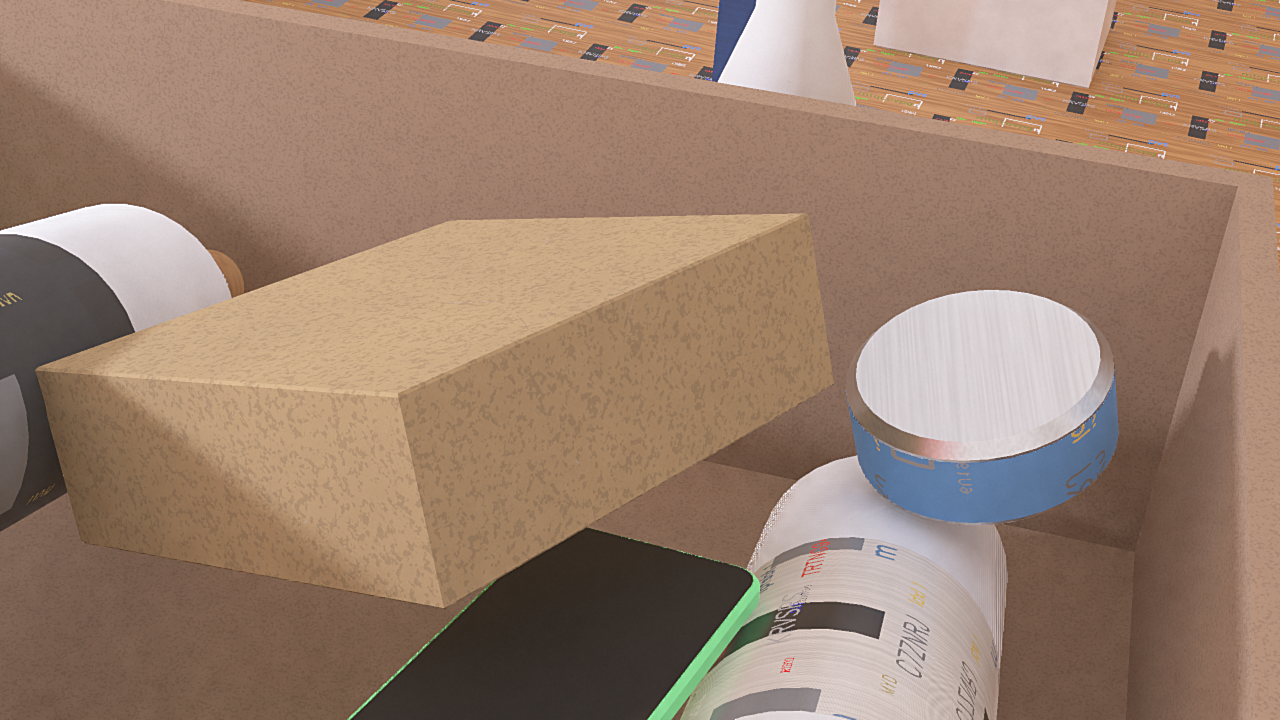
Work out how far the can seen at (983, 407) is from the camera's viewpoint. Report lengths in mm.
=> 551 millimetres
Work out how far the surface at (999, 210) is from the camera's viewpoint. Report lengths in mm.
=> 657 millimetres
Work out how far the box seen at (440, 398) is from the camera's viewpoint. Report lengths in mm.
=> 426 millimetres
